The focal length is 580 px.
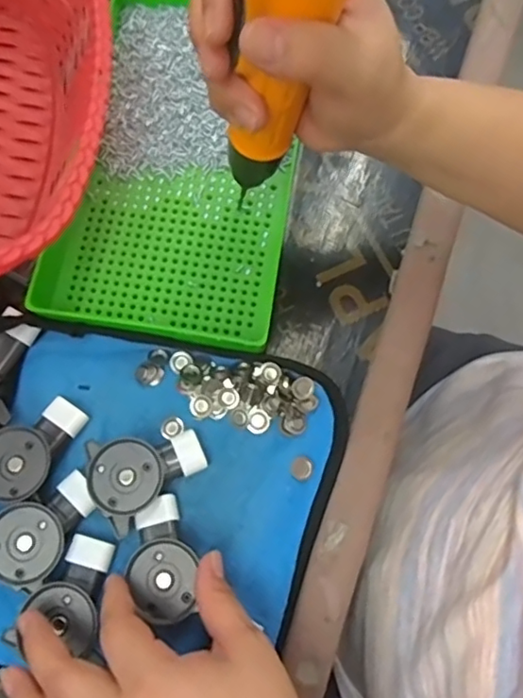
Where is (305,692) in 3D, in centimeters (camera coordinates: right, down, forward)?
(2.4, 18.7, 32.6)

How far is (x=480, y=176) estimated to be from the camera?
29.1 cm

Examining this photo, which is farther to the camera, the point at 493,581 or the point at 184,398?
the point at 184,398

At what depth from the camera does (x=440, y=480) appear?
351mm

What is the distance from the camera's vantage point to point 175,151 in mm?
393

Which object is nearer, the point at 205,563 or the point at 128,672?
the point at 128,672

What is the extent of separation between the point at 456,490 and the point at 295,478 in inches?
3.66

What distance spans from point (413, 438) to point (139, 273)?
0.757 ft

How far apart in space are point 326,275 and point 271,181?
0.244ft

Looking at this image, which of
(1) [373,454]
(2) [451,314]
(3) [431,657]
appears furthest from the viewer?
(2) [451,314]

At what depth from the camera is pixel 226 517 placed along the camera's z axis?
353 mm

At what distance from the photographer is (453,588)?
0.311 metres

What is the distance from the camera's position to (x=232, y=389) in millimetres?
366

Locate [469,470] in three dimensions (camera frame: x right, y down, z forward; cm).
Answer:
(12.1, 7.0, 34.2)

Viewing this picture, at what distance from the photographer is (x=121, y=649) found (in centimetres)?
27.3

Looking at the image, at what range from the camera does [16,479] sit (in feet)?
1.104

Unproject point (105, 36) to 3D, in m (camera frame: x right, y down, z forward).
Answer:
(-0.096, -0.192, 0.350)

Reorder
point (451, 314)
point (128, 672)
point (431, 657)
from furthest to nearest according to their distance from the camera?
1. point (451, 314)
2. point (431, 657)
3. point (128, 672)

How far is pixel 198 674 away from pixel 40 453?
15.3cm

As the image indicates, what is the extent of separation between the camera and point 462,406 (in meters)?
0.430

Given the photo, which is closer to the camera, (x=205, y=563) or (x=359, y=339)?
(x=205, y=563)

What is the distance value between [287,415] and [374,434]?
0.054 metres

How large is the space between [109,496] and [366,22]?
27.0 cm
